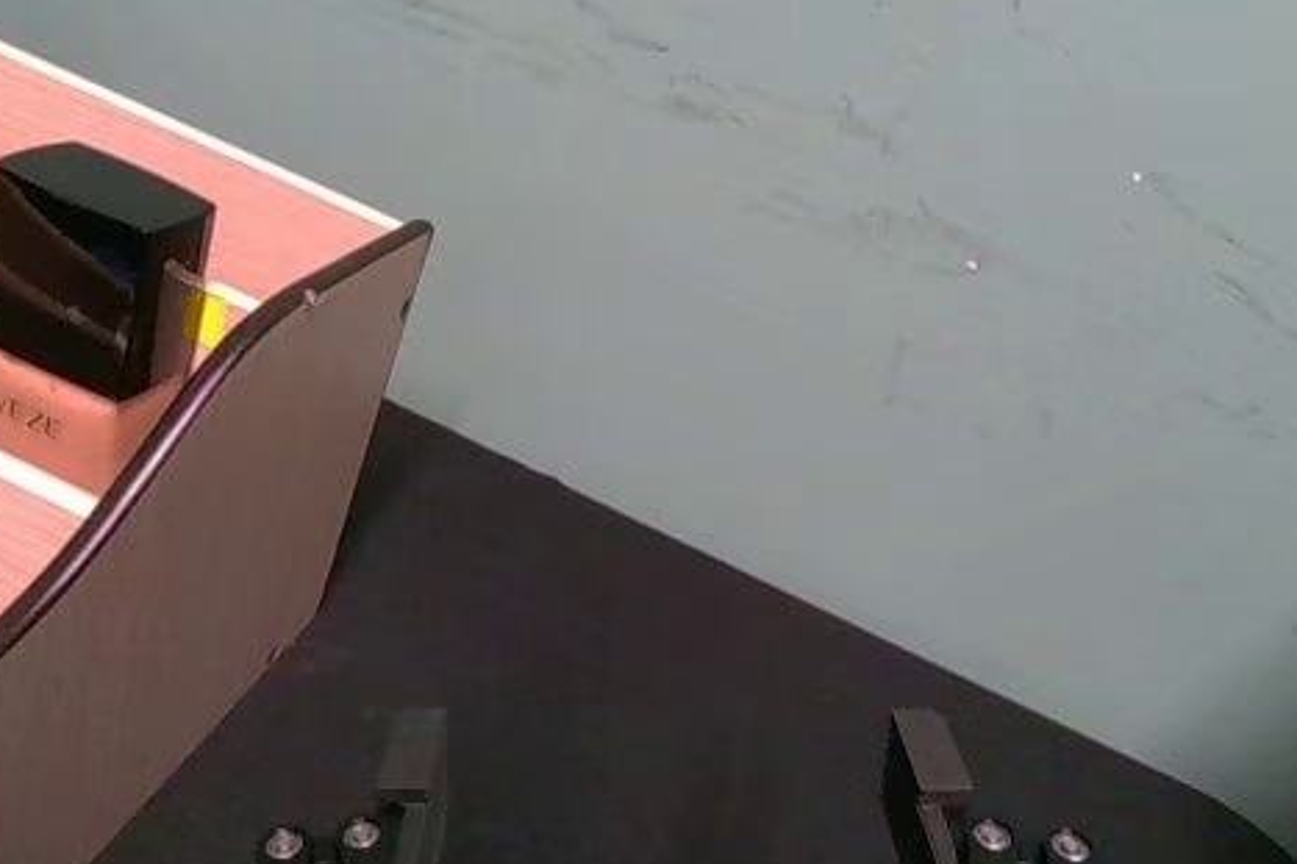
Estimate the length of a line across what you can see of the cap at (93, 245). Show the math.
Physical size ≈ 4.8 cm
Opposite edges: (73, 381), (107, 155)
Apparent size = √((107 − 73)² + (381 − 155)²) = 229 px
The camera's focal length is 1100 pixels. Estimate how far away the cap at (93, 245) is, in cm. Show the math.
Depth = focal length × physical size ÷ apparent size = 1100 × 4.8 ÷ 229 = 23.1 cm
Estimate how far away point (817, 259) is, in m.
0.42
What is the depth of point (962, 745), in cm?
41.6
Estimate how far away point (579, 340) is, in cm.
46.3
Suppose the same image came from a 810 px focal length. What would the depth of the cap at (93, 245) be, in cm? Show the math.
Depth = focal length × physical size ÷ apparent size = 810 × 4.8 ÷ 229 = 17.0 cm
